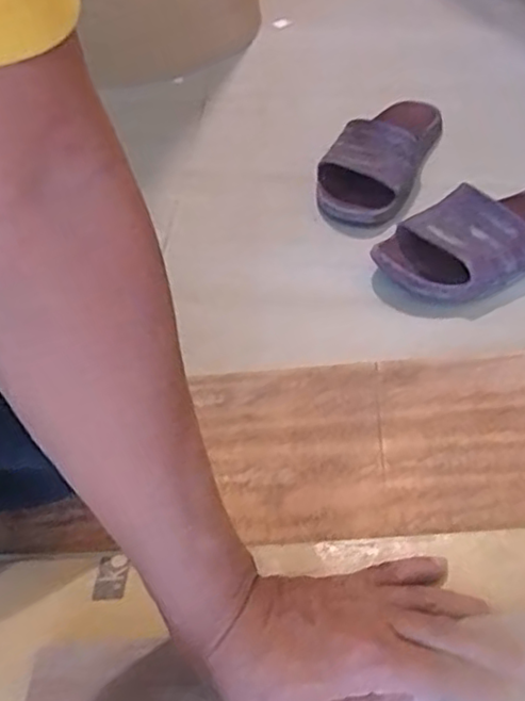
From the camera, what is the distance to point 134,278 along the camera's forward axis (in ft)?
0.924

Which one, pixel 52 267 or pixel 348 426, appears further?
pixel 348 426

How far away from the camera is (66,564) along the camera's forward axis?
1.531ft

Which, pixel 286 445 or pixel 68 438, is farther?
pixel 286 445

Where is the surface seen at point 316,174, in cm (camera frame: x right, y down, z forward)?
(6.1, -19.3, 74.7)

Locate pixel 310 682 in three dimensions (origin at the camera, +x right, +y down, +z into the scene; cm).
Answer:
(2.4, 15.5, 33.0)

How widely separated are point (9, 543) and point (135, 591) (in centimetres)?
10.5

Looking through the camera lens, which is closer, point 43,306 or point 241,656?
point 43,306

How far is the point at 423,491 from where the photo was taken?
1.524 ft

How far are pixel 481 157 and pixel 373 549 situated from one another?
2.336ft

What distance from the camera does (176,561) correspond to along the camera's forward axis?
33.2cm

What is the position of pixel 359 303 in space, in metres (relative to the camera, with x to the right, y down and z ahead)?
(0.090, -0.044, 0.628)

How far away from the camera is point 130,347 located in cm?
28.9

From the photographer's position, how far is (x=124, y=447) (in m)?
0.302

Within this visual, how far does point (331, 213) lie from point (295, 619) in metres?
0.463

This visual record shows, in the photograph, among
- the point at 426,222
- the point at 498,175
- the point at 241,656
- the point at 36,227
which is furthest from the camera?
the point at 498,175

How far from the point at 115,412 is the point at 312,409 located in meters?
0.255

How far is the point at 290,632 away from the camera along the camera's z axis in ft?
1.125

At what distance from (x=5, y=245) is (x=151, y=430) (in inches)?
3.81

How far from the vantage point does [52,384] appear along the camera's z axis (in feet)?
0.940

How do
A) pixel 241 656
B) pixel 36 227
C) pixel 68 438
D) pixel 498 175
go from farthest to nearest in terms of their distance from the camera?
pixel 498 175 → pixel 241 656 → pixel 68 438 → pixel 36 227

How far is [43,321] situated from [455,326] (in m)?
0.393

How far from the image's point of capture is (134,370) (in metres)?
0.293
